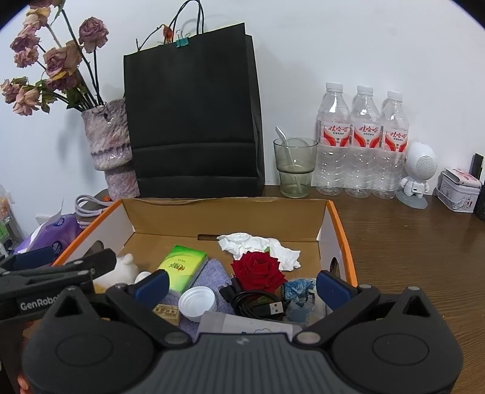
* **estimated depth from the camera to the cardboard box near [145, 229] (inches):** 14.5
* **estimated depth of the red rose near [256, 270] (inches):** 9.3
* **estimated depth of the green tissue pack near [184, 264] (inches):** 10.6
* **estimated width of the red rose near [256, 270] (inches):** 1.9
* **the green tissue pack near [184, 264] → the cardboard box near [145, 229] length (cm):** 14.3
